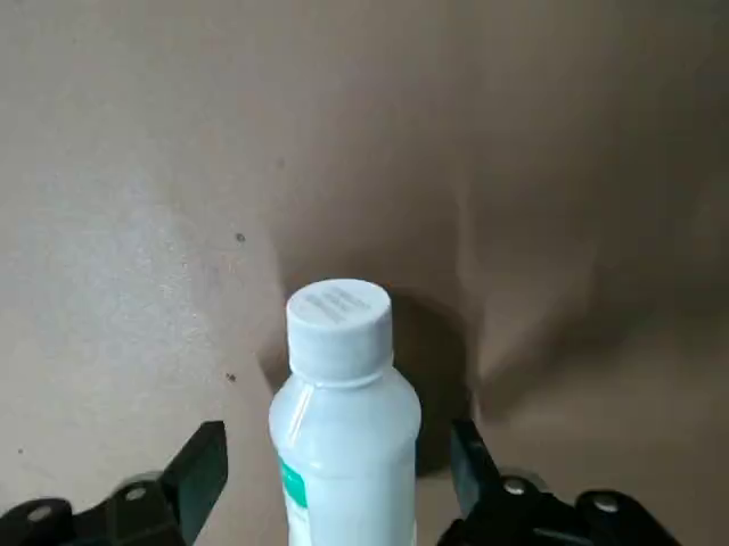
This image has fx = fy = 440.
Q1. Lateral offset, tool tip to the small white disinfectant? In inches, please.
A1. right 0.1 inches

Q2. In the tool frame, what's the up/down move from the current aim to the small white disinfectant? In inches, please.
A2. up 1.2 inches

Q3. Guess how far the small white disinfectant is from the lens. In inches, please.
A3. 4.5 inches

